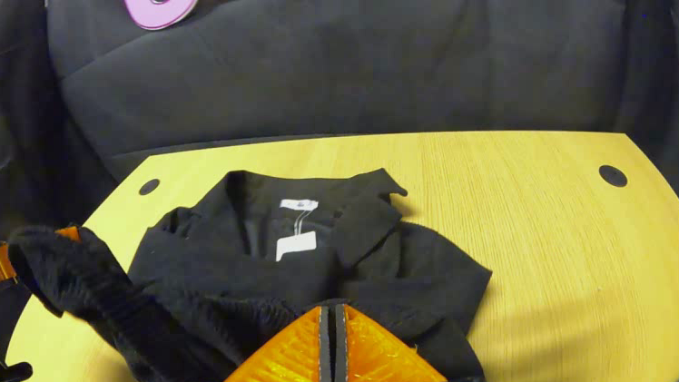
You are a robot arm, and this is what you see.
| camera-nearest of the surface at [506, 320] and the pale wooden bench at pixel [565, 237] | The surface at [506, 320] |
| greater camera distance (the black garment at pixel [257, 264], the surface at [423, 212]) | The surface at [423, 212] |
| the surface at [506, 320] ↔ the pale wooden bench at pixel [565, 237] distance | 13.5 cm |
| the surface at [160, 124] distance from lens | 64.8 cm |
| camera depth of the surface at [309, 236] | 31.5 cm |
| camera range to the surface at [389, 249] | 25.8 cm |
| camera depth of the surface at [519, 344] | 18.0 cm |
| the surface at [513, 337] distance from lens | 18.7 cm |
